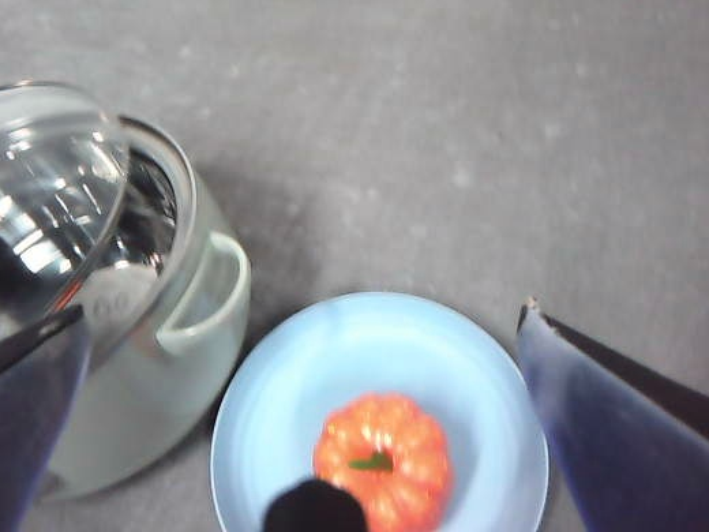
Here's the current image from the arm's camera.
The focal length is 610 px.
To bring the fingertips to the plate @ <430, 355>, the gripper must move 3 inches to the right, 7 inches down and 9 inches forward.
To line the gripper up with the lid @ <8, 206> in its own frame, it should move 9 inches to the left and 4 inches down.
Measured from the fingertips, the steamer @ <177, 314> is 9 inches away.
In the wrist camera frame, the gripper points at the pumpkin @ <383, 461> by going down.
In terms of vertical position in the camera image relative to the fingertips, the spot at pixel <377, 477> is further down.
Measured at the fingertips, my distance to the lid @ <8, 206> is 15 inches.
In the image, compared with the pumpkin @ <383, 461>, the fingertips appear higher.
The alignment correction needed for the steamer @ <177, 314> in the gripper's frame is 3 inches to the left and 4 inches down.
